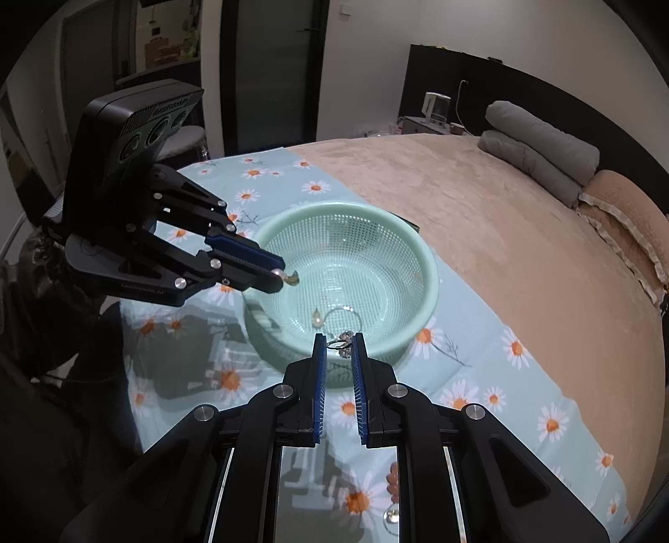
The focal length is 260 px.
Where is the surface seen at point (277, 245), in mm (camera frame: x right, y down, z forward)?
(-69, -40, 311)

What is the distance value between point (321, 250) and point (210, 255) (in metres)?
0.225

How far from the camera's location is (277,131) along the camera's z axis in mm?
1564

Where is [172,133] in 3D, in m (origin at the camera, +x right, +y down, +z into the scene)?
(-0.104, -0.094, 0.123)

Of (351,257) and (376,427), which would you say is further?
(351,257)

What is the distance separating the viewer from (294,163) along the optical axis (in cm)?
60.4

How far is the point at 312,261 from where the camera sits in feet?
1.179

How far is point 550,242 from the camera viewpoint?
50.3 cm

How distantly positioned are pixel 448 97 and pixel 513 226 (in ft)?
4.341

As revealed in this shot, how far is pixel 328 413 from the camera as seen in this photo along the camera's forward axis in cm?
23.3

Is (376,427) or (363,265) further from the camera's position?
(363,265)

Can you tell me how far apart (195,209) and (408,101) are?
2329 mm

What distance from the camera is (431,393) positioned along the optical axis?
253 mm

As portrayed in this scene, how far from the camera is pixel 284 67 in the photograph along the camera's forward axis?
123.4cm

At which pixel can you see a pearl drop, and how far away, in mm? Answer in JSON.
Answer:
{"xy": [317, 321], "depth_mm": 304}

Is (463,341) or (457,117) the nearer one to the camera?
(463,341)

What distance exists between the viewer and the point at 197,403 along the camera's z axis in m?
0.224

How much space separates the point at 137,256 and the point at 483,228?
1.889 ft
